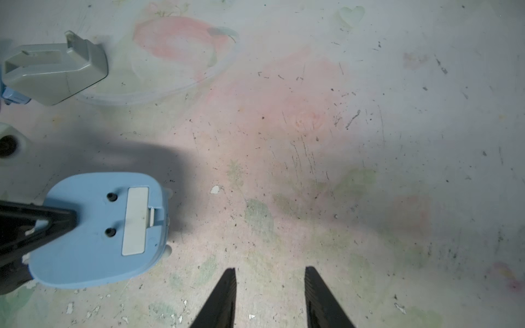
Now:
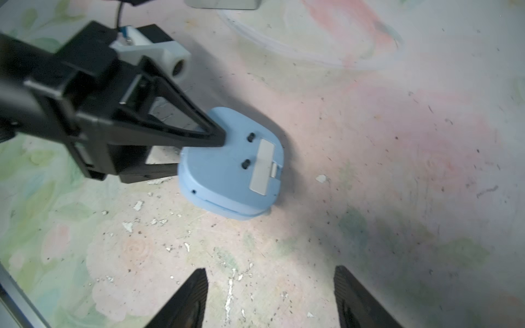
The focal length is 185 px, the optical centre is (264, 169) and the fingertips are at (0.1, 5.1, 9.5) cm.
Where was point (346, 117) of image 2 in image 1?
[216, 124]
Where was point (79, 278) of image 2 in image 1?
out of view
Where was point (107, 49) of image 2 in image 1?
out of view
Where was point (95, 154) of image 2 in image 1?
out of view
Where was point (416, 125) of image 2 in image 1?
[274, 97]
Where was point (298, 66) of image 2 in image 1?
[160, 104]
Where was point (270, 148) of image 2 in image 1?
[144, 193]
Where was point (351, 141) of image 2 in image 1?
[227, 143]
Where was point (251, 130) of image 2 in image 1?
[109, 190]
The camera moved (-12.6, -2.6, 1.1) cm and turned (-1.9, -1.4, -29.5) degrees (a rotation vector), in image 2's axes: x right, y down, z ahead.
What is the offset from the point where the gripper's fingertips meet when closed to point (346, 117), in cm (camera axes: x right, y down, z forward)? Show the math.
Match in image 1: (216, 124)
Lens distortion: small
Without the rotation = (216, 124) rotated by (1.9, 1.4, 29.5) degrees = (250, 101)
Disparity in x = 250 - 346 = -96 px
Pixels from centre = 250 - 264 = -14 px
Depth = (focal length · move right - pixels from centre · move ahead) / disparity = (185 · (-12.6) - (-14) · 1.1) / (-96) = (-2331 - (-15.4)) / (-96) = -2315.6 / (-96) = 24.1 cm
Right of the camera ≈ 10.7 cm
Down from the camera ≈ -6.4 cm
From the fingertips = (right, down, depth) - fingertips = (10.7, -6.4, 24.1) - (0.1, 5.1, 9.5) = (10.6, -11.5, 14.6) cm
If I closed now, would that point be between the fingertips? no
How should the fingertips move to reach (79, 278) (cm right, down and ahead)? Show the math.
Match in image 1: out of view, so can't triangulate
Depth ≈ 20.9 cm
Right of the camera ≈ -21.1 cm
Down from the camera ≈ 11.5 cm
From the fingertips = (right, down, depth) - fingertips = (-21.1, 11.5, 20.9) - (0.1, 5.1, 9.5) = (-21.2, 6.4, 11.4) cm
If I closed now, would that point be between the fingertips? no
